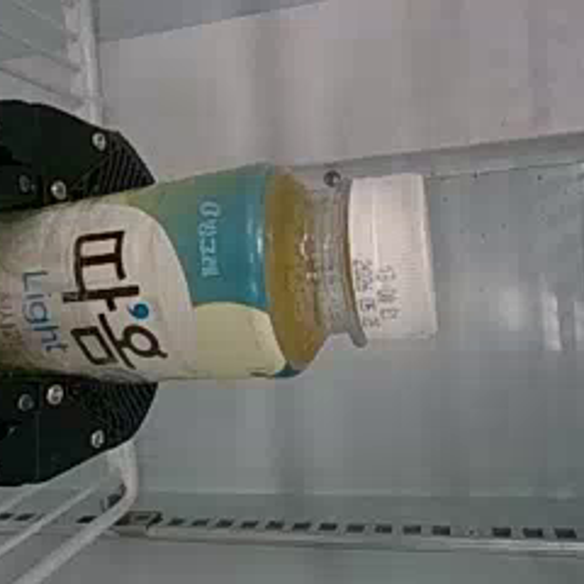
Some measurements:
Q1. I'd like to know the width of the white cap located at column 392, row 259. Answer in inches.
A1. 0.6in

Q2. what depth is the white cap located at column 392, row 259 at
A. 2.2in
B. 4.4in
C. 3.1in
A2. B. 4.4in

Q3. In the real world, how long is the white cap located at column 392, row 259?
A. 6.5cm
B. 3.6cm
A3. B. 3.6cm

